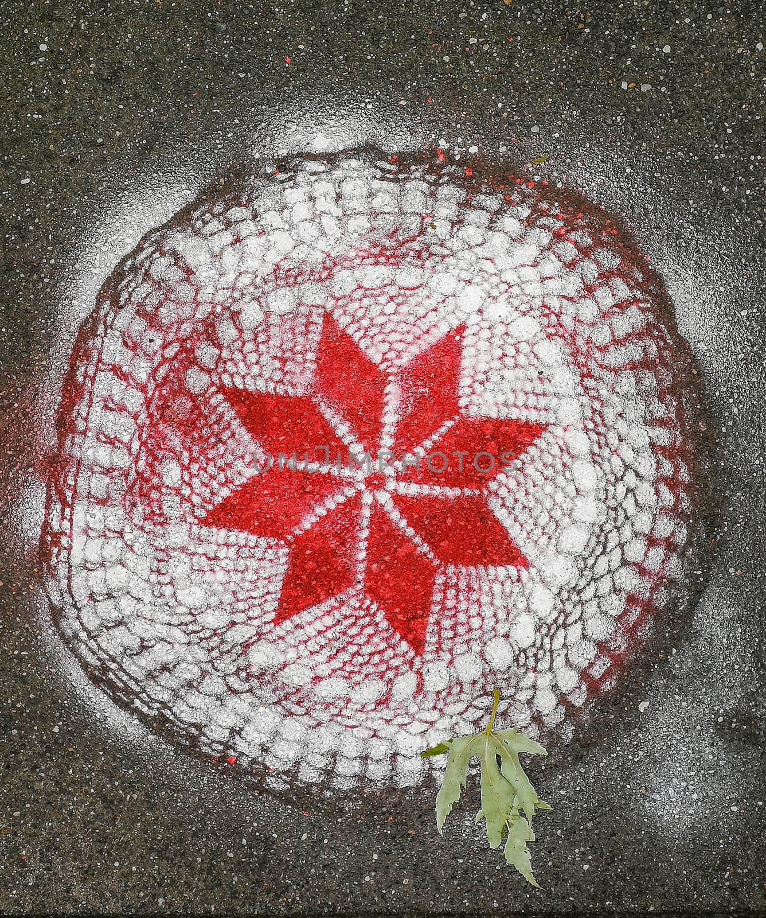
[request] Give me the range from the camera to the green maple leaf located at 495,788. (in mm)
[reply] 480 millimeters
[request] Quick one: depth of the surface at 582,48? (in mm)
[reply] 537 millimeters
[request] What's the depth of the surface at 526,521 in this frame? (in mm)
[reply] 513 millimeters
[request] Tell me the distance from the camera to the surface at 31,469. (in mm)
[reply] 533 millimeters
[request] What is the direct line distance between the green maple leaf located at 495,788 and the surface at 31,469? (in mm)
[reply] 362 millimeters
[request] Does the surface at 572,249 sit beyond the 1000 millimeters mark from the camera?
[reply] no
